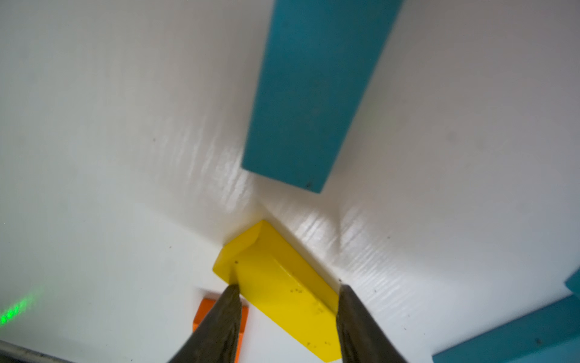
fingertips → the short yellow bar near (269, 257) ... 23 millimeters
